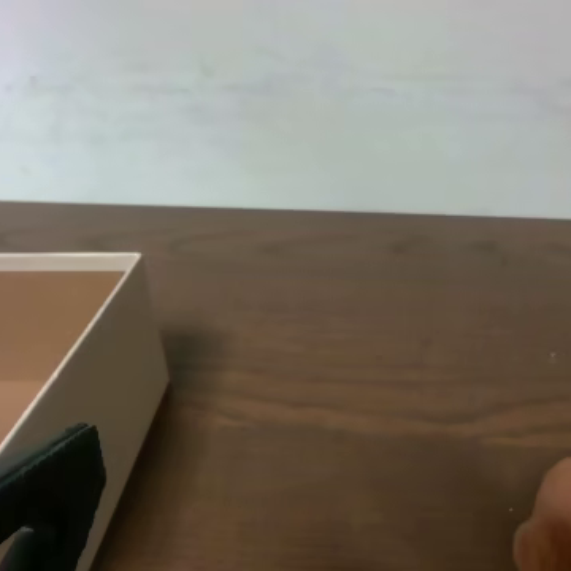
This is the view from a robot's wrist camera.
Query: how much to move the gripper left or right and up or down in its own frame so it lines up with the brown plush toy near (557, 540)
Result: right 0.090 m, down 0.114 m
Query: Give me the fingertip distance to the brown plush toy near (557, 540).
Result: ~0.165 m
